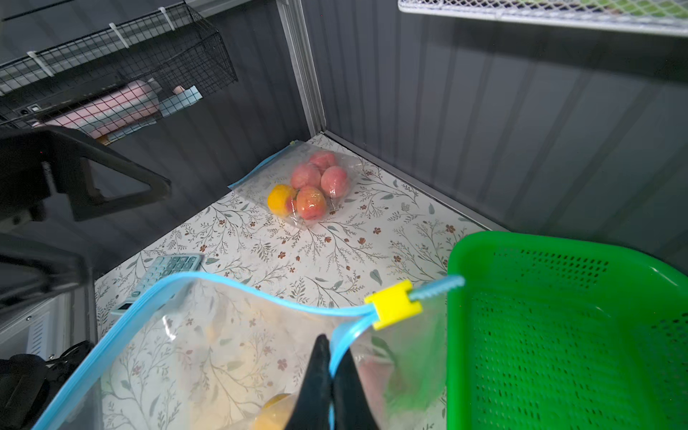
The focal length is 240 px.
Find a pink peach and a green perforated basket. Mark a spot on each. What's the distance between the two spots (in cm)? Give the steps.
Pink peach: pixel (335, 184), depth ≈ 54.9 cm
Green perforated basket: pixel (569, 314), depth ≈ 35.6 cm
Offset across the image ≈ 39.9 cm
Depth offset = 54.9 − 35.6 = 19.3 cm
Distance = √(offset across the image² + depth offset²) = √(39.9² + 19.3²) = 44.3 cm
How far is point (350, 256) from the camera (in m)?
0.495
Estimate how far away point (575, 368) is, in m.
0.320
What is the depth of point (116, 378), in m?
0.430
